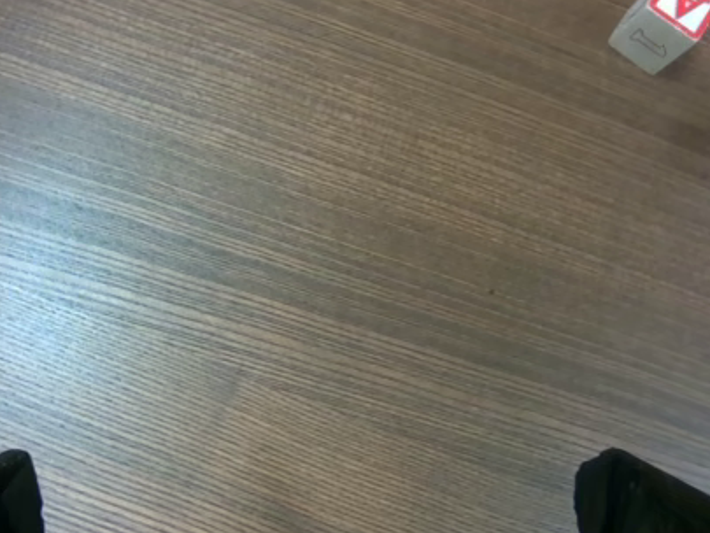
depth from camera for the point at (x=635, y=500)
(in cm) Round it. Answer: approx. 8 centimetres
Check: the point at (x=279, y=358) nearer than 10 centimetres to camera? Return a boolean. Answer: false
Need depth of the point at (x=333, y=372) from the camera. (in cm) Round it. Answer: approx. 24 centimetres
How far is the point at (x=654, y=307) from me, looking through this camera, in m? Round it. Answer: approx. 0.27 metres
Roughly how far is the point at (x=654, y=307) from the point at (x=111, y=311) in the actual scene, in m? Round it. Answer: approx. 0.25 metres
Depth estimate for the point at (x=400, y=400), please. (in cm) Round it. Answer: approx. 24 centimetres
